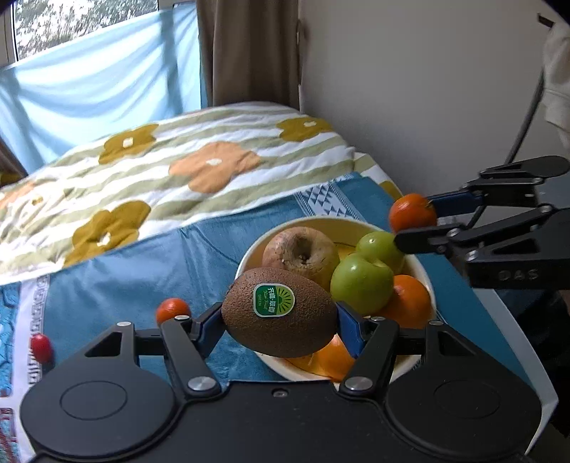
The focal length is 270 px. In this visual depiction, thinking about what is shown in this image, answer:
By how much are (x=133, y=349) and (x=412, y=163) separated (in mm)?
1001

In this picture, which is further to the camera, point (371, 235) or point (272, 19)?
point (272, 19)

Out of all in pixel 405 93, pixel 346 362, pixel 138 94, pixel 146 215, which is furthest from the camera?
pixel 138 94

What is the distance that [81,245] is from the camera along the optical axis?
0.58 m

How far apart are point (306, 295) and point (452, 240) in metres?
0.09

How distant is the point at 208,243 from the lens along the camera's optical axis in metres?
0.32

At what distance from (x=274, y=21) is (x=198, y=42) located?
0.40 metres

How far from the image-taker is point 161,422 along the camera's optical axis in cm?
4.4

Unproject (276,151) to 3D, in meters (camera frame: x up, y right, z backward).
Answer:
(0.319, -0.013, -0.854)

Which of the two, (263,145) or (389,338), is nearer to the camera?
(389,338)

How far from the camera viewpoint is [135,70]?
1.03 m

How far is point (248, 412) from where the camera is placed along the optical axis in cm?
5.3

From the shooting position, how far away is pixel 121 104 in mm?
1110

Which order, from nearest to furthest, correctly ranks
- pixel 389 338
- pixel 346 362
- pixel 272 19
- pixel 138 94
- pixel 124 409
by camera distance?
pixel 124 409, pixel 389 338, pixel 346 362, pixel 272 19, pixel 138 94

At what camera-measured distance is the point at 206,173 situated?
76.2cm

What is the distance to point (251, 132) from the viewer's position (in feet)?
3.11

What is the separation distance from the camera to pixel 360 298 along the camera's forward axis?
0.652 ft

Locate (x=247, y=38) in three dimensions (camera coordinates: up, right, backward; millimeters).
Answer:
(1047, -165, -1028)

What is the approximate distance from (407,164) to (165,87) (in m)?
1.29

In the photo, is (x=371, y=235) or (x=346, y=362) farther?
(x=371, y=235)

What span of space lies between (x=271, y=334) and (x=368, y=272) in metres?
0.11

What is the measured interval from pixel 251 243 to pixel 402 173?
2.695ft

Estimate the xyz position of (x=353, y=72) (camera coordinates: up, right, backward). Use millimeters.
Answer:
(731, 305, -909)
